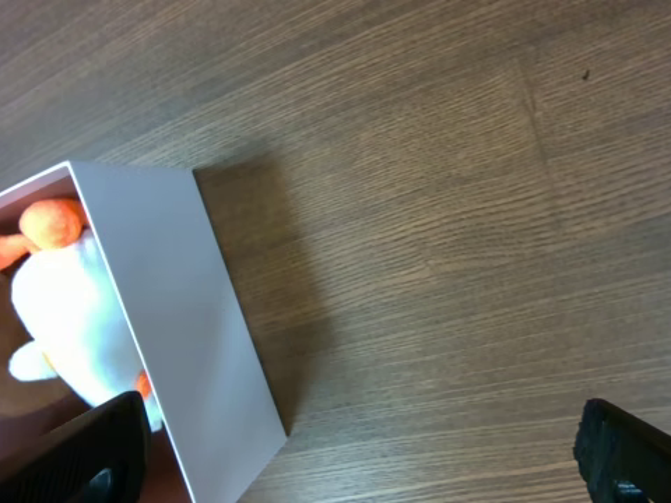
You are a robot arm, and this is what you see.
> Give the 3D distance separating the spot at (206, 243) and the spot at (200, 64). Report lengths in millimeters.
114 millimeters
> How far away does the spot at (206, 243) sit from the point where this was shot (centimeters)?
29.4 centimeters
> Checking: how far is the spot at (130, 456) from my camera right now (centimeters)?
9.0 centimeters
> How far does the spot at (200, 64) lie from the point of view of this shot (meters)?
0.294 meters
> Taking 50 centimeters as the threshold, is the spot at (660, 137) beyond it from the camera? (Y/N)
N
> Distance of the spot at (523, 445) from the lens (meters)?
0.256 meters
